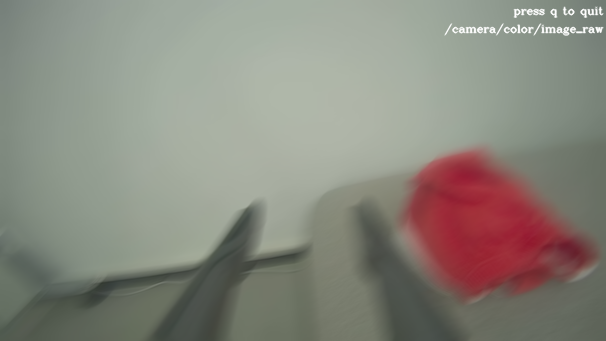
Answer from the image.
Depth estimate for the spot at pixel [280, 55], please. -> Approximately 51.1 cm.
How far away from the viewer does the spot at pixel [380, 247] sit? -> Approximately 8.5 cm.
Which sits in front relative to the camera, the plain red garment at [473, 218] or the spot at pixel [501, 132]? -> The plain red garment at [473, 218].
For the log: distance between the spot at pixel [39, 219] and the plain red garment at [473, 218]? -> Approximately 108.0 cm.
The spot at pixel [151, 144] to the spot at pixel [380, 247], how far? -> Approximately 67.2 cm.
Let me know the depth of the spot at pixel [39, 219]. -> Approximately 68.4 cm.
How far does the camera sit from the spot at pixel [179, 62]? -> Approximately 50.7 cm.
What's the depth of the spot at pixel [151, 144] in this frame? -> Approximately 59.5 cm.
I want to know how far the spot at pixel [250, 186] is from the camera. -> Approximately 67.4 cm.
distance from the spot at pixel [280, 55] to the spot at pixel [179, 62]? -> Approximately 22.3 cm.
